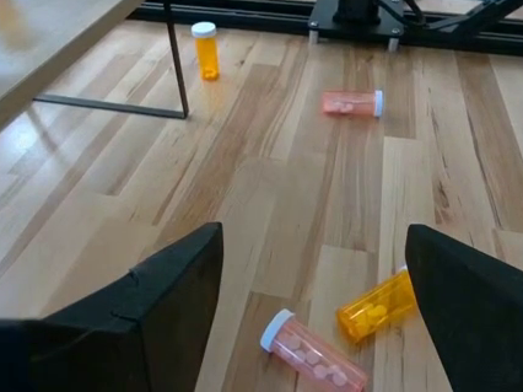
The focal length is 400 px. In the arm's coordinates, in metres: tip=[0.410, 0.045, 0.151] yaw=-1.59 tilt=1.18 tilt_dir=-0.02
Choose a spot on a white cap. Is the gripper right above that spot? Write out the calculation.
White cap: at (285, 313)
Going straight down, the gripper lands: below the picture
Gap right in the picture ≈ -0.012 m
Gap up in the picture ≈ 0.055 m
Picture right, in the arm's axes = (cos(yaw), sin(yaw)) = (cos(-1.59), sin(-1.59)) = (-0.019, -1.000)
Picture up, in the arm's axes = (-sin(yaw), cos(yaw)) = (1.000, -0.019)
Move = gap right × picture right + gap up × picture up = -0.012 × (-0.019, -1.000) + 0.055 × (1.000, -0.019) = (0.055, 0.011) m
Target = tip + move = (0.410, 0.045) + (0.055, 0.011) = (0.465, 0.056) m
Distance to move = √(0.055² + 0.011²) = 0.056 m
Lined up (within 0.02 m)? 0.056 ≥ 0.02, so no
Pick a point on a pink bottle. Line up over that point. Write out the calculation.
Pink bottle: at (361, 103)
Going straight down, the gripper lands: below the picture
Gap right in the picture ≈ 0.068 m
Gap up in the picture ≈ 0.300 m
Picture right, in the arm's axes = (cos(yaw), sin(yaw)) = (cos(-1.59), sin(-1.59)) = (-0.019, -1.000)
Picture up, in the arm's axes = (-sin(yaw), cos(yaw)) = (1.000, -0.019)
Move = gap right × picture right + gap up × picture up = 0.068 × (-0.019, -1.000) + 0.300 × (1.000, -0.019) = (0.299, -0.074) m
Target = tip + move = (0.410, 0.045) + (0.299, -0.074) = (0.709, -0.029) m
Distance to move = √(0.299² + (-0.074)²) = 0.308 m
Lined up before the move (within 0.02 m)? 0.308 ≥ 0.02, so no
